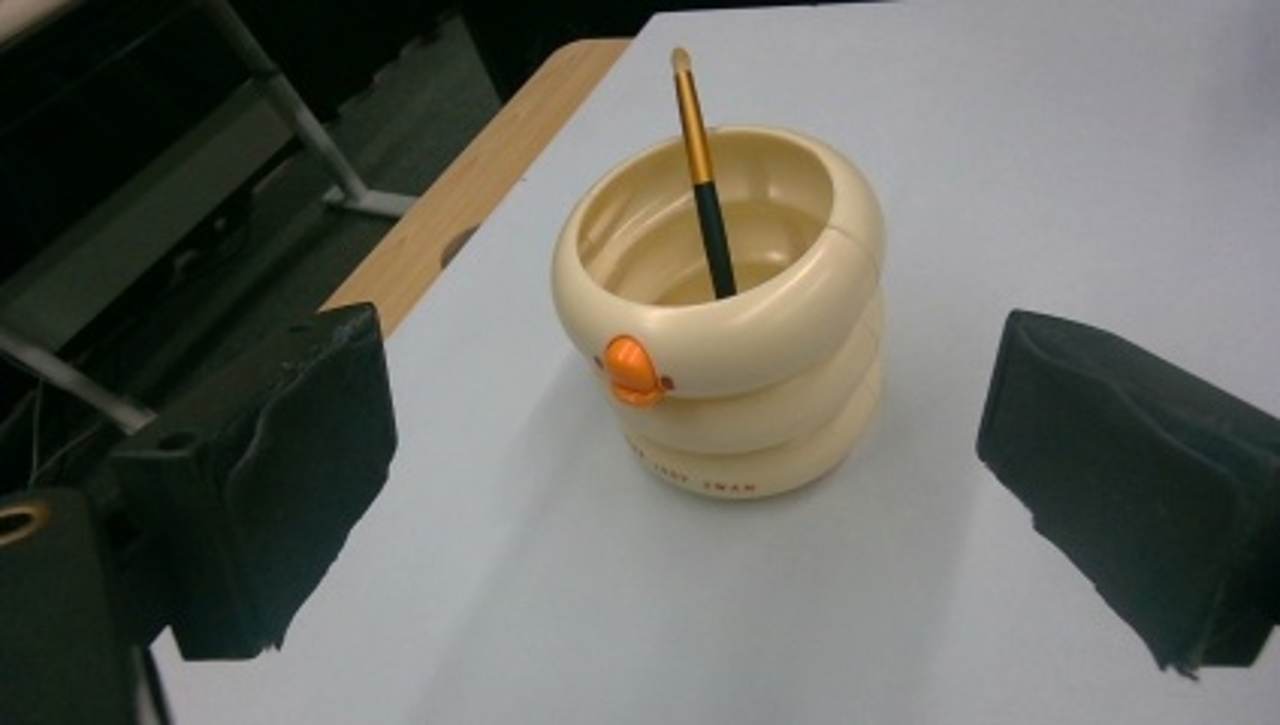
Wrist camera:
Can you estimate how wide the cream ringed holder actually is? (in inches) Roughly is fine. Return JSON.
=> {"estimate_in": 5}
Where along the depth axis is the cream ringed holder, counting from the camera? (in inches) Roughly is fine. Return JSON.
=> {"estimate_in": 7}
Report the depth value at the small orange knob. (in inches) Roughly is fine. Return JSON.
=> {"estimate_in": 7}
